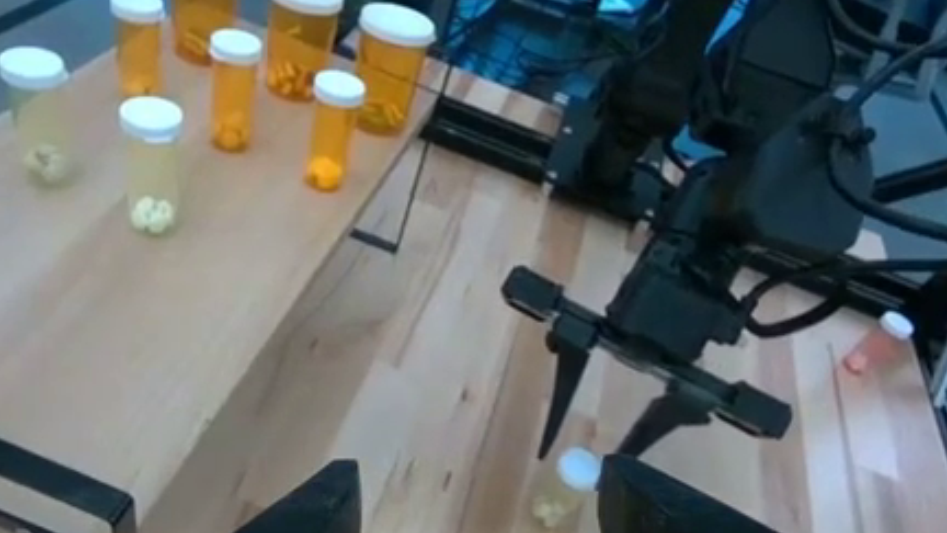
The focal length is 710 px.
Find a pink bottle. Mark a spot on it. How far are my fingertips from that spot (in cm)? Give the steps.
Where the fingertips would meet: at (480, 491), depth ≈ 11.0 cm
Pink bottle: at (877, 349), depth ≈ 65.8 cm
Forward = object depth - fingertip depth = 65.8 - 11.0 = 54.8 cm
Right of the fingertips ≈ 42.3 cm
Down from the fingertips ≈ -3.5 cm
Total distance = √(forward² + right² + down²) = √(54.8² + 42.3² + (-3.5)²) = 69.3 cm
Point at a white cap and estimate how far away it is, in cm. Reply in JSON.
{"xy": [29, 64], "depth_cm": 31.6}
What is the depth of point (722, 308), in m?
0.38
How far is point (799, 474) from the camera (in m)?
0.56
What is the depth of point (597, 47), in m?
2.93
